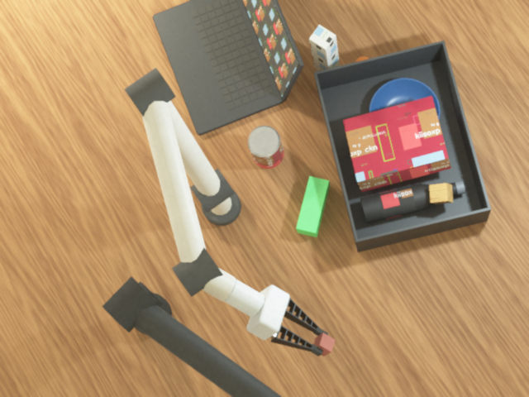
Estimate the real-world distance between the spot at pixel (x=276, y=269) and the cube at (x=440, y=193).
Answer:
41 cm
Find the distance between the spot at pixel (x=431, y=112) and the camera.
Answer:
286 cm
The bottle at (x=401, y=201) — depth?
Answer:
288 cm
